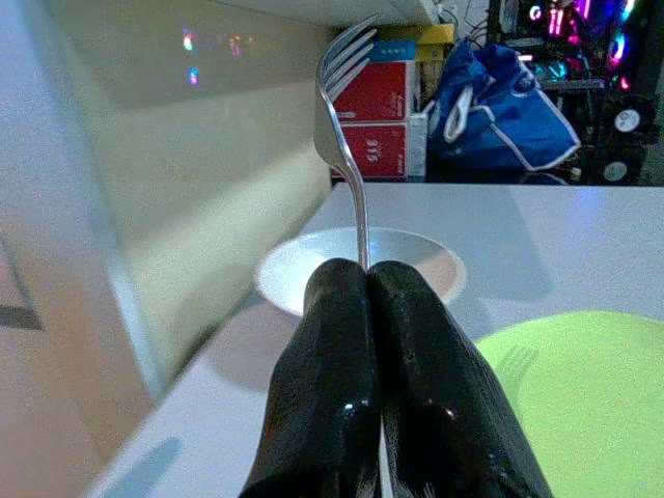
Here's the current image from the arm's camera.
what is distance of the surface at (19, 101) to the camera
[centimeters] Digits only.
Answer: 24.3
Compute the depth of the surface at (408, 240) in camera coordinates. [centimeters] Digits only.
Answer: 37.7
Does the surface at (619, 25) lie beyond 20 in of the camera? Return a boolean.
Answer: True
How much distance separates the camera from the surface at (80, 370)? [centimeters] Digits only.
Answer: 34.6
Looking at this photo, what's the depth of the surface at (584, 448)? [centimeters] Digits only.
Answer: 23.7
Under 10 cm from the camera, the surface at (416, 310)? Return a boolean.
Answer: True
